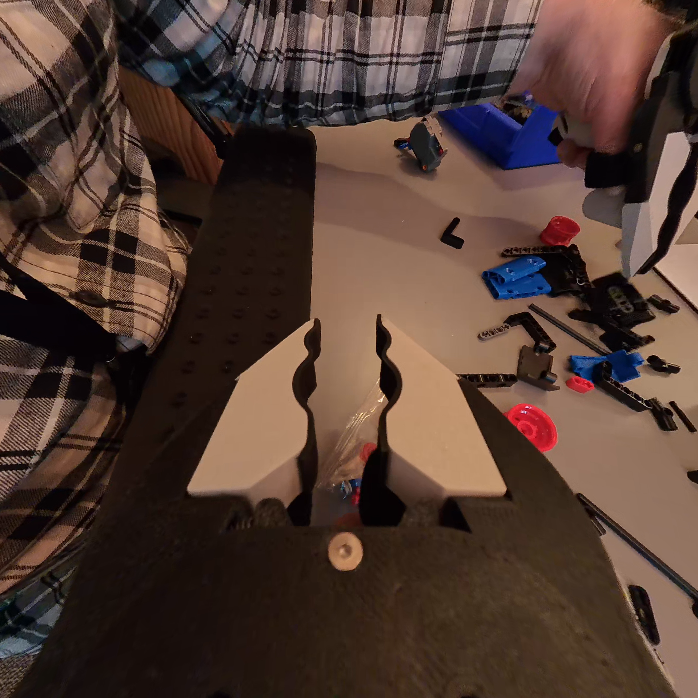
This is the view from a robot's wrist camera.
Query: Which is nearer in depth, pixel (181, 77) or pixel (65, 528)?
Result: pixel (65, 528)
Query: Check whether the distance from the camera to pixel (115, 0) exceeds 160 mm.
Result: yes
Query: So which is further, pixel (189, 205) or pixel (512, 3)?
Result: pixel (189, 205)
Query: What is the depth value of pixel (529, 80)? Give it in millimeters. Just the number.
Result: 243
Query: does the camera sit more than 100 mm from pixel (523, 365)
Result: yes
